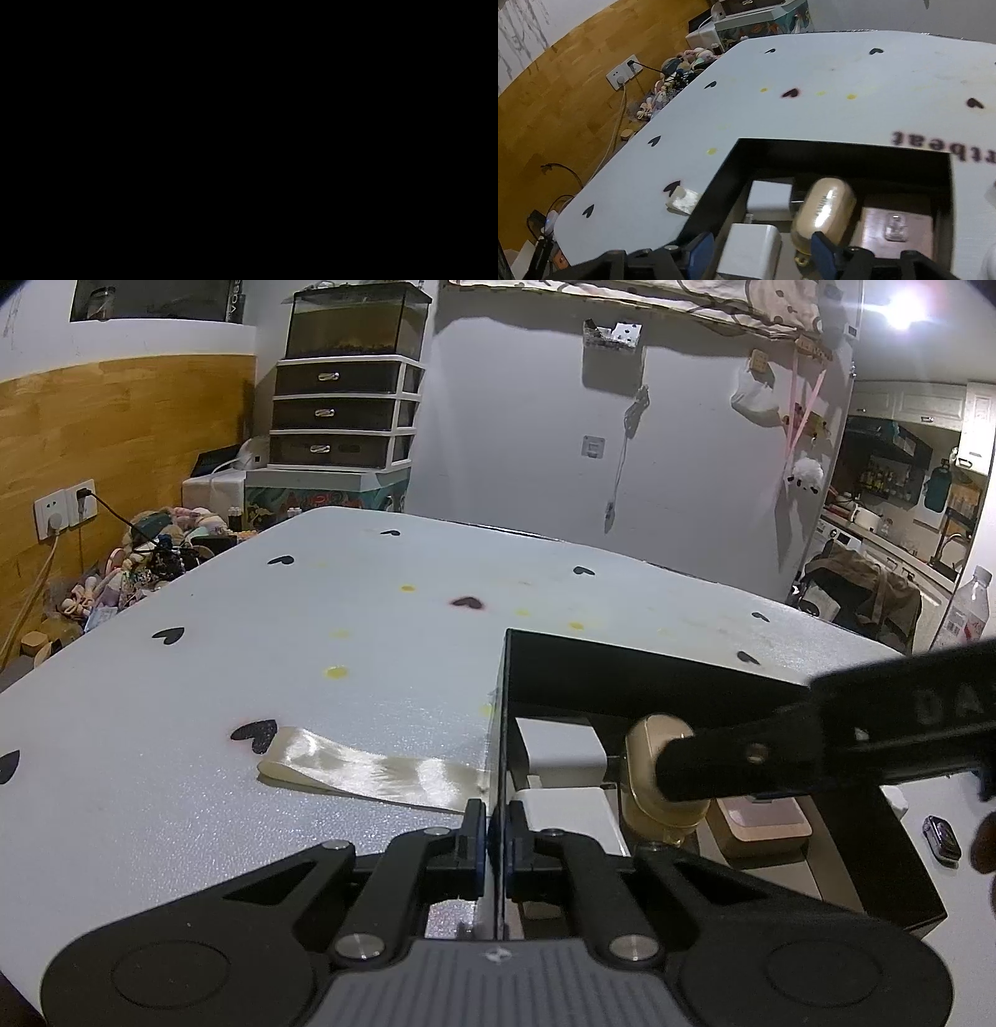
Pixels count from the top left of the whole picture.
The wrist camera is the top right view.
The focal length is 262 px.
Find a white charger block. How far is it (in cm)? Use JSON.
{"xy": [750, 257], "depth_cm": 20.5}
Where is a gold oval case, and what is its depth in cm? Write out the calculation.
Location: (826, 209)
Edge pixels: (798, 264), (842, 180)
Apparent size = √((842 - 798)² + (264 - 180)²) = 95 px
True size ≈ 7.8 cm
Depth = focal length · true size / apparent size = 262 · 7.8 / 95 = 21.5 cm
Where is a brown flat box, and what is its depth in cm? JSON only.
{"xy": [896, 230], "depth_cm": 18.8}
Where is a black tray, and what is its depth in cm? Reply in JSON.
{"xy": [710, 199], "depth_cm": 22.4}
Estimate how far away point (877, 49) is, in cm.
42.1
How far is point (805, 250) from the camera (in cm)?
19.7
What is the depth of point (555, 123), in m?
0.756
